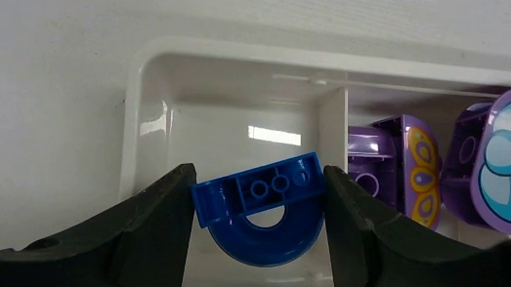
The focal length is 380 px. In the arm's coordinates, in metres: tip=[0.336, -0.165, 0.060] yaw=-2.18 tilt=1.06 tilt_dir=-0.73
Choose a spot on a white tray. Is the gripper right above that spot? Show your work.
White tray: at (198, 93)
Spot straight below the gripper: (265, 173)
Error right in the picture: about -0.027 m
Error up in the picture: about 0.042 m
Picture right, in the arm's axes = (cos(yaw), sin(yaw)) = (cos(-2.18), sin(-2.18)) = (-0.572, -0.820)
Picture up, in the arm's axes = (-sin(yaw), cos(yaw)) = (0.820, -0.572)
Move = error right * picture right + error up * picture up = -0.027 * (-0.572, -0.820) + 0.042 * (0.820, -0.572) = (0.050, -0.002) m
New position = tip + move = (0.336, -0.165) + (0.050, -0.002) = (0.386, -0.167) m
Distance to move = sqrt(0.050^2 + (-0.002)^2) = 0.050 m
Lined up (within 0.02 m)? 0.050 >= 0.02, so no
